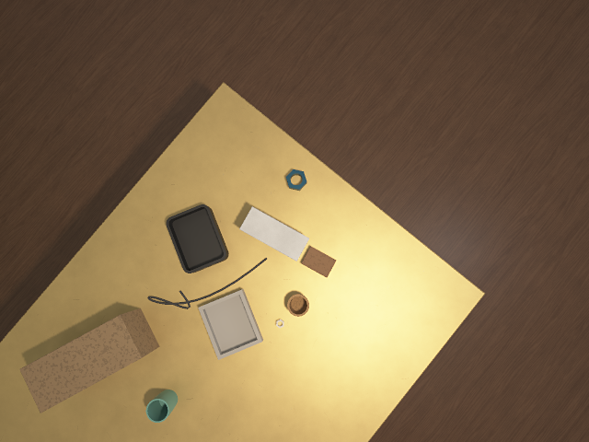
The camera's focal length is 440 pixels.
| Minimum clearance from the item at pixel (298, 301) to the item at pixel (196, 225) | 127 millimetres |
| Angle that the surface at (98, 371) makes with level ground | 0 degrees |
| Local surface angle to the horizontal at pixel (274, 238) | 0 degrees |
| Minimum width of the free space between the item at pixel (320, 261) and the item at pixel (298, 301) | 44 millimetres |
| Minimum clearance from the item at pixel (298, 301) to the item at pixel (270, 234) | 54 millimetres |
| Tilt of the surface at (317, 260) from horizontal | 0 degrees |
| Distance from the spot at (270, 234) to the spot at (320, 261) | 106 millimetres |
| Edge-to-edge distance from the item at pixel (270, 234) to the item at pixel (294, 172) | 62 millimetres |
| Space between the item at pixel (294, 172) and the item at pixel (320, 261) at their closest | 98 millimetres |
